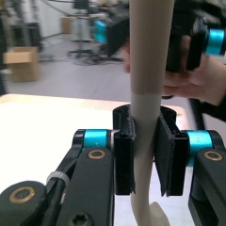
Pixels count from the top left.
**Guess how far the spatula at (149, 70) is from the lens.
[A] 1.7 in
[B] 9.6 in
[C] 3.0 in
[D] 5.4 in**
[C]

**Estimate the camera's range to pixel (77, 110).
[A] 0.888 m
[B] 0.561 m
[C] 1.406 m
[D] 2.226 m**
[B]

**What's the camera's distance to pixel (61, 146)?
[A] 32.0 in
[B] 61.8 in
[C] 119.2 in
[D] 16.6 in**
[D]

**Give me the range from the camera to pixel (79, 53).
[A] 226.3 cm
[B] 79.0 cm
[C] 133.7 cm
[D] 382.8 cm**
[D]

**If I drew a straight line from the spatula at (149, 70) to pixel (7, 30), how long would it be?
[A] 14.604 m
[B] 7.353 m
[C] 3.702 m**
[C]

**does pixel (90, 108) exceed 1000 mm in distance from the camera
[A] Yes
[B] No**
[B]

